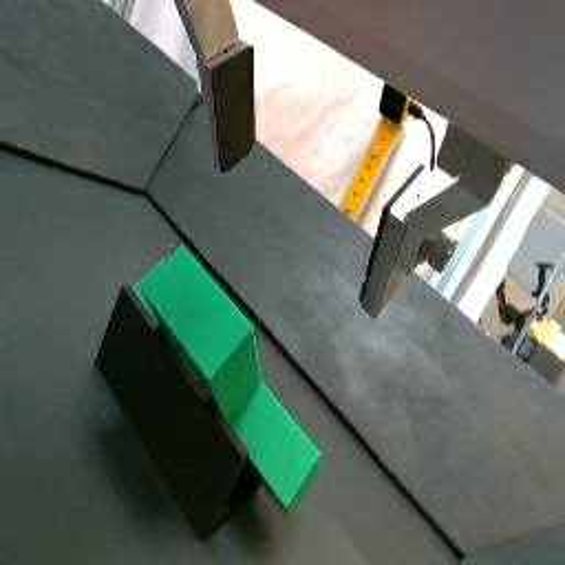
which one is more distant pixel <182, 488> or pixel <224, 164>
pixel <182, 488>
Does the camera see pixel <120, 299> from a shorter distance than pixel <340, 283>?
Yes
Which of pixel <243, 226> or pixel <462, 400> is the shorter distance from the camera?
pixel <462, 400>
